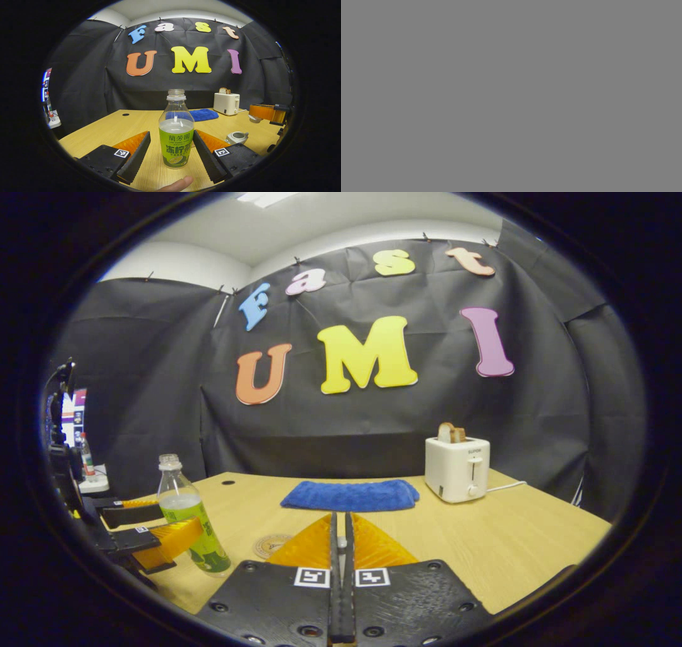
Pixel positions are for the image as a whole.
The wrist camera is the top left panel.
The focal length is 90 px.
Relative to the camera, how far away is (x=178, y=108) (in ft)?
0.430

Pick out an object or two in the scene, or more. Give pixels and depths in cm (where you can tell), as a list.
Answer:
- white teapot (236, 137)
- wooden table (128, 127): 33.5 cm
- side shelf (52, 121)
- clear water bottle (176, 133)
- teapot lid (254, 119)

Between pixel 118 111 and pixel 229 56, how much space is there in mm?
1156

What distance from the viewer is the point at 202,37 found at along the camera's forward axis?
57.4cm

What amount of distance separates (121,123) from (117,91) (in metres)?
0.427

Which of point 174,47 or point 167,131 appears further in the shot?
point 174,47

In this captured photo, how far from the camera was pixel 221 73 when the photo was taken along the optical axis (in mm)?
596

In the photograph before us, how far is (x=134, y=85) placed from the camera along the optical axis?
25.25 inches

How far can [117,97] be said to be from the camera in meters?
0.662

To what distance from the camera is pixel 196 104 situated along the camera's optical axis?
65.0 cm

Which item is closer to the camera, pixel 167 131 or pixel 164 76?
pixel 167 131

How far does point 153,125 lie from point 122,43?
991 mm

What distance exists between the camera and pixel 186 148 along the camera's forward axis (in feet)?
0.383

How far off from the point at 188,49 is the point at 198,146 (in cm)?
72.4

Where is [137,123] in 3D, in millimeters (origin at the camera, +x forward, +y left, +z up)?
(392, 170, -155)

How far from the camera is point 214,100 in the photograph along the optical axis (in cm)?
64.1

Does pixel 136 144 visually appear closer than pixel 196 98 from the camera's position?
Yes

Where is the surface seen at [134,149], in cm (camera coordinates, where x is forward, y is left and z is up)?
(8.1, 4.6, -7.7)
